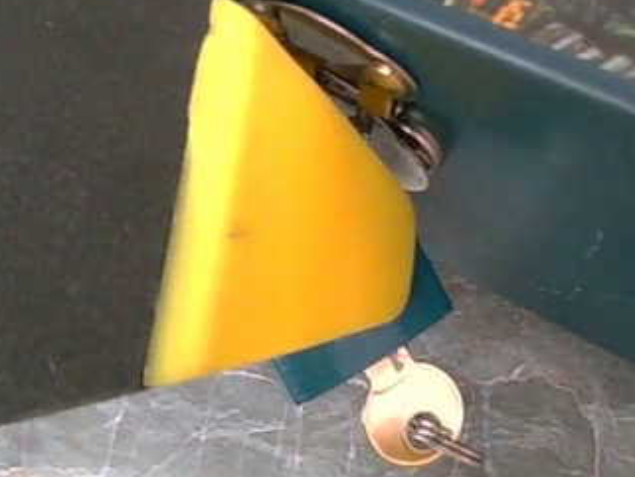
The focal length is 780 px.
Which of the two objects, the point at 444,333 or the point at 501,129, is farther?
the point at 444,333

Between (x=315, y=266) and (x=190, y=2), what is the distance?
27 millimetres

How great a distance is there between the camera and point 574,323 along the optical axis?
122 millimetres

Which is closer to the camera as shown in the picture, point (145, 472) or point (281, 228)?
point (281, 228)

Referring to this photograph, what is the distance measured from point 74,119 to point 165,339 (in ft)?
0.062

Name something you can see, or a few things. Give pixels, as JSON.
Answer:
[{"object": "key", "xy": [353, 349]}]

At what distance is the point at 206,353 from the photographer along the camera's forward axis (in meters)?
0.067

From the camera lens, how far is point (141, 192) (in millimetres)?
65

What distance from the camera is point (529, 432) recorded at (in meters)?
0.146

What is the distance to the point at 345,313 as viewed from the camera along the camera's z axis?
8.2 cm

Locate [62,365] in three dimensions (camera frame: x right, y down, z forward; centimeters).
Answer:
(-1.9, 1.0, 6.1)

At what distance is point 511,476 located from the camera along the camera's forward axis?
14.4 cm

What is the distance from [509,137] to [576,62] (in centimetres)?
1.6

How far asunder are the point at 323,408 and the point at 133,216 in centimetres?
10.1

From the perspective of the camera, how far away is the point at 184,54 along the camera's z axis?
0.068 m

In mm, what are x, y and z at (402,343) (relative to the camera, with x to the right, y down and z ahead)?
(11, 13, 96)

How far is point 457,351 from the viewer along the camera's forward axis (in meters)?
0.153

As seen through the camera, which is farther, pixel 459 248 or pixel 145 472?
pixel 145 472
